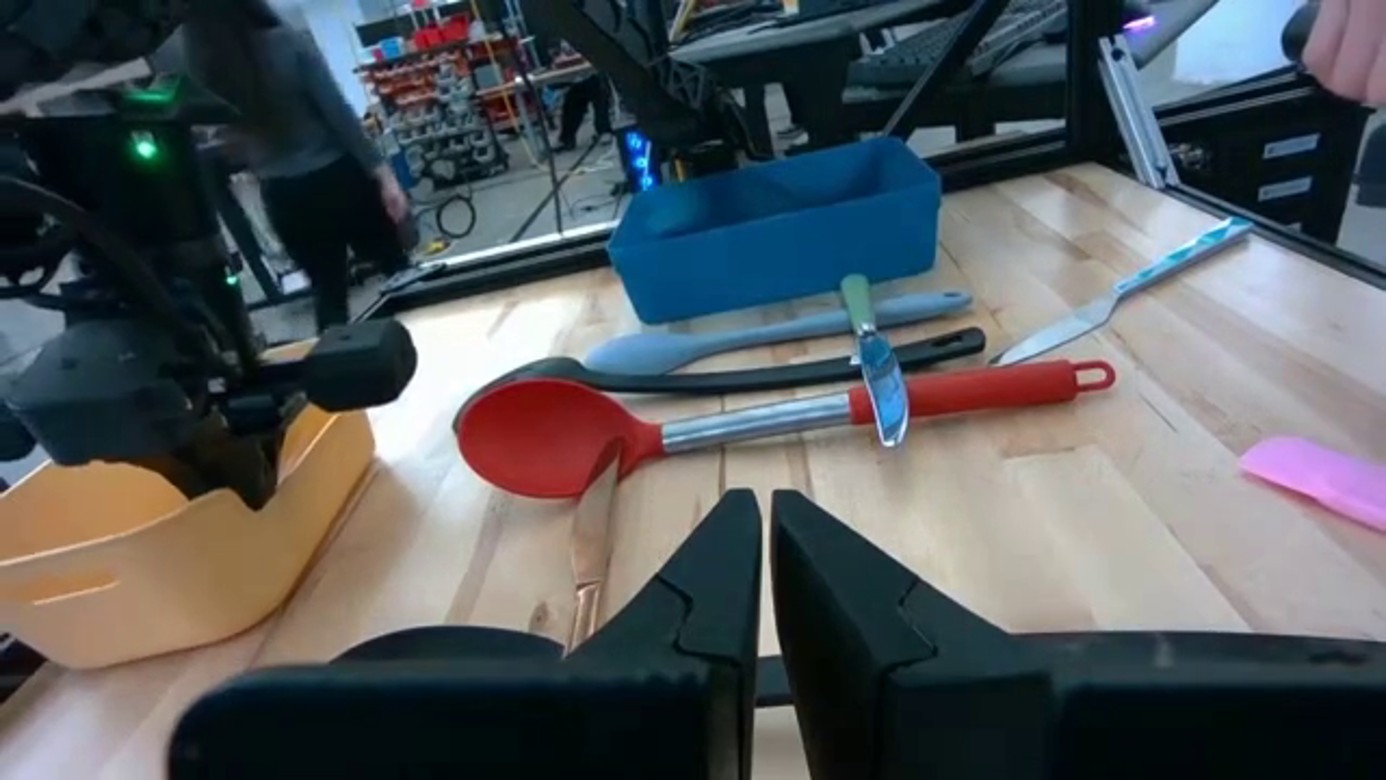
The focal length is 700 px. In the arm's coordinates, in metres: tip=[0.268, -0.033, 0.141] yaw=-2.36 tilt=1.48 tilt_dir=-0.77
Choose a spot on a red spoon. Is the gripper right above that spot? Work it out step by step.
Red spoon: pixel (650, 434)
Where the gripper would land: below the picture
Gap right in the picture ≈ -0.061 m
Gap up in the picture ≈ 0.259 m
Picture right, in the arm's axes = (cos(yaw), sin(yaw)) = (cos(-2.36), sin(-2.36)) = (-0.710, -0.704)
Picture up, in the arm's axes = (-sin(yaw), cos(yaw)) = (0.704, -0.710)
Move = gap right × picture right + gap up × picture up = -0.061 × (-0.710, -0.704) + 0.259 × (0.704, -0.710) = (0.226, -0.141) m
New position = tip + move = (0.268, -0.033) + (0.226, -0.141) = (0.494, -0.174) m
Distance to move = √(0.226² + (-0.141)²) = 0.266 m
Lined up (within 0.02 m)? 0.266 ≥ 0.02, so no
